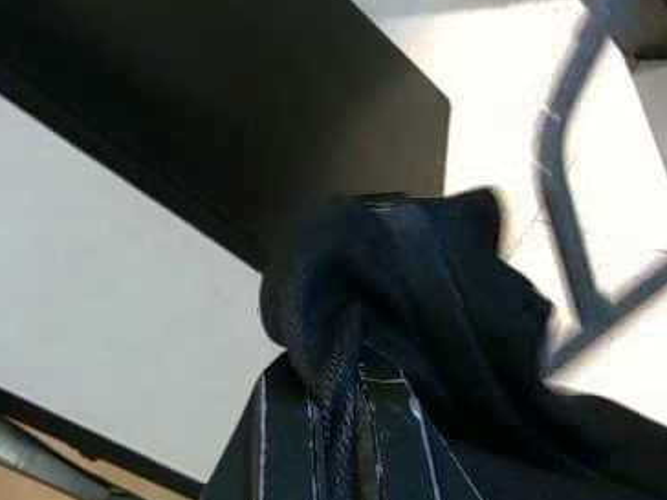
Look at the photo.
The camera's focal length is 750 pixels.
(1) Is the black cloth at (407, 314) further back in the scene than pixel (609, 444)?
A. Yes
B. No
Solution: B
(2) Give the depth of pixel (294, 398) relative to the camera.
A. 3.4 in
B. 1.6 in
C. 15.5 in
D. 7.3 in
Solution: A
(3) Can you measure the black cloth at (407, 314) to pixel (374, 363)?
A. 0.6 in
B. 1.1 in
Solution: A
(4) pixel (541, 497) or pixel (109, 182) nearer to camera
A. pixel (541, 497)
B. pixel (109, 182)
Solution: A
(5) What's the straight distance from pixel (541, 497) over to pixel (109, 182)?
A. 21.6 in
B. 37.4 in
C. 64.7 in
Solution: B
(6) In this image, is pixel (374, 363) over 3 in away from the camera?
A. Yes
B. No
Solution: A
